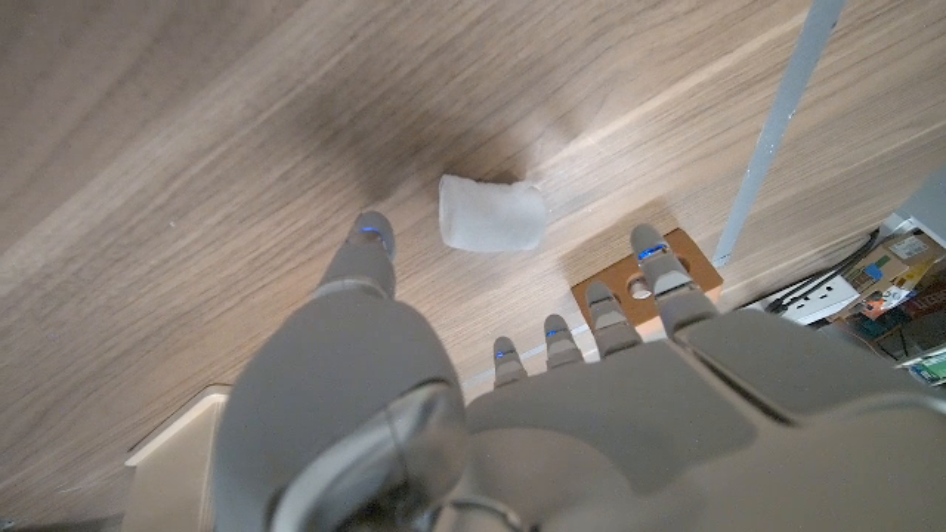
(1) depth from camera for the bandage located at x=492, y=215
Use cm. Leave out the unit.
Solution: 15.9
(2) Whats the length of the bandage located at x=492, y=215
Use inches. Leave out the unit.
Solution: 2.2
